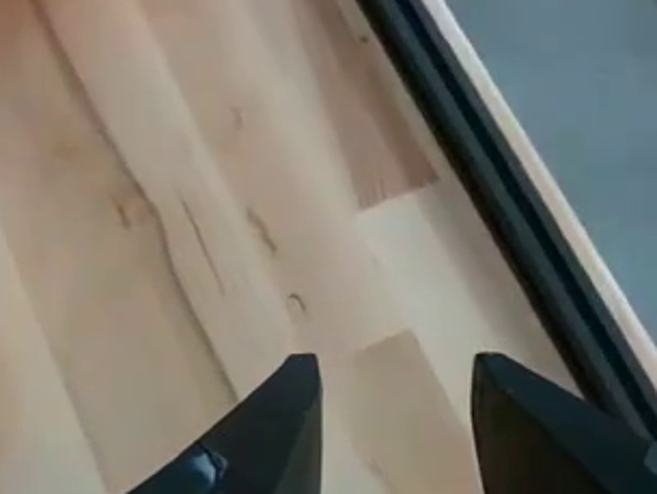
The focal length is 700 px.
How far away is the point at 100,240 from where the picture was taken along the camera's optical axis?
28.2 cm

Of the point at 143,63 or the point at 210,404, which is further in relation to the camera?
the point at 143,63

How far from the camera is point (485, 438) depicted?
0.318 ft

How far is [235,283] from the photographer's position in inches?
11.15

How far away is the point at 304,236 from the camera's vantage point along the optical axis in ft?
0.966

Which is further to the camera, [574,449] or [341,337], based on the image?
[341,337]

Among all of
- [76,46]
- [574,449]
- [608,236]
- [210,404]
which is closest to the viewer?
[574,449]

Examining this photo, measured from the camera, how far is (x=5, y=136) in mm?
292

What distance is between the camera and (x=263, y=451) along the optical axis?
0.072 meters

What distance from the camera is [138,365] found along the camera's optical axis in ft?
0.875

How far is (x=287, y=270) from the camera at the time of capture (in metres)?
0.288

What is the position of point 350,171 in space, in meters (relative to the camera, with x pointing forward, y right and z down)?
(0.308, 0.010, -0.033)

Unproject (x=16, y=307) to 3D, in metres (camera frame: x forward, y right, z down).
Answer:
(0.269, -0.119, 0.023)

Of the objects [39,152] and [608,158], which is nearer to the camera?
[39,152]

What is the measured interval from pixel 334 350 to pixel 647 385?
0.125 m

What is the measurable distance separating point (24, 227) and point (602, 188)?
48.48 inches

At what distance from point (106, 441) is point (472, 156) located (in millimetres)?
186

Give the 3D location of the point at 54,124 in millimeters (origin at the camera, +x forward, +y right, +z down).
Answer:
(297, -114, -51)

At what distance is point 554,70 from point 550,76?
21 mm

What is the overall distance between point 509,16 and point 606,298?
1.285m

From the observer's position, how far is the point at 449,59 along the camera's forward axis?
31.7 cm

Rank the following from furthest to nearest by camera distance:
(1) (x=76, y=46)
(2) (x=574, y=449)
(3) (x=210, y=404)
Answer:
(1) (x=76, y=46) → (3) (x=210, y=404) → (2) (x=574, y=449)

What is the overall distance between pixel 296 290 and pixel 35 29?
16.3cm
